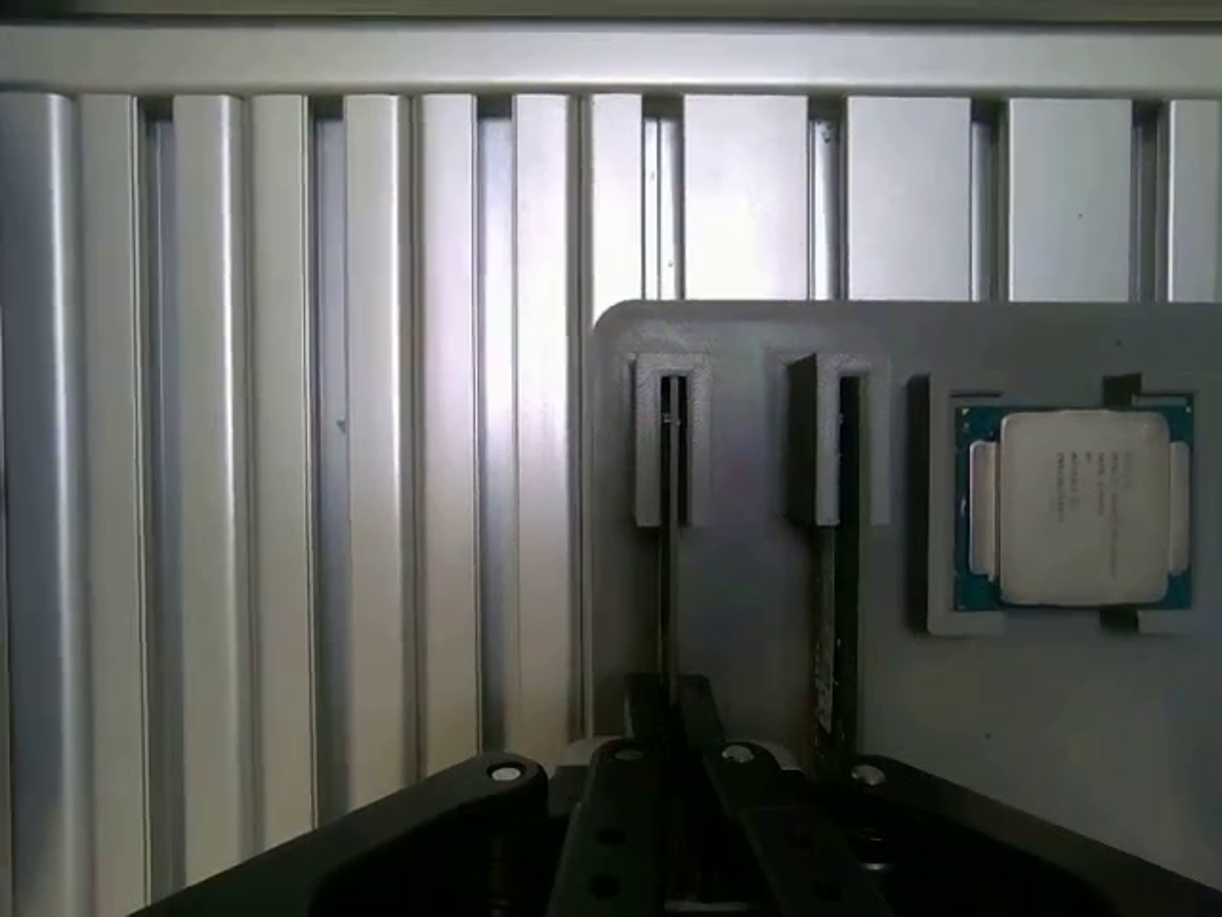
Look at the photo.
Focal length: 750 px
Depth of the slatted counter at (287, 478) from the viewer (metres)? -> Depth: 0.178 metres.
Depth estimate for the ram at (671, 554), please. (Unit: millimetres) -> About 160 millimetres from the camera.
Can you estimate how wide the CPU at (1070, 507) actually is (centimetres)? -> roughly 5.1 centimetres
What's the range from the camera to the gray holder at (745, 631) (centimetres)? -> Roughly 17.3 centimetres from the viewpoint.
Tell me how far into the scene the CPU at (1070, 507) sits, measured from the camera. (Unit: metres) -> Maybe 0.160 metres.
